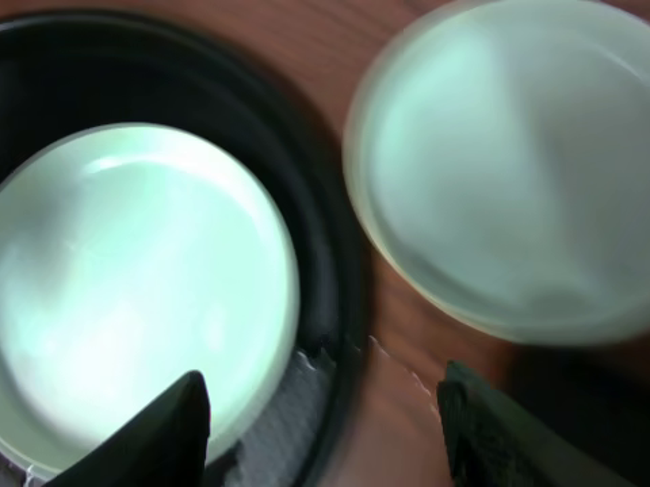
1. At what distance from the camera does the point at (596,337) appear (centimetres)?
about 22.6 cm
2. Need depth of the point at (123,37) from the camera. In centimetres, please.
about 26.4 cm
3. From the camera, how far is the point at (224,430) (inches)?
about 8.7 in
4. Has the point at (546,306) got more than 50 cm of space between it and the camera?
no
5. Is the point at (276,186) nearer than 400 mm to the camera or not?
yes
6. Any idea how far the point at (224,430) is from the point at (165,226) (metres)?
about 0.114 m
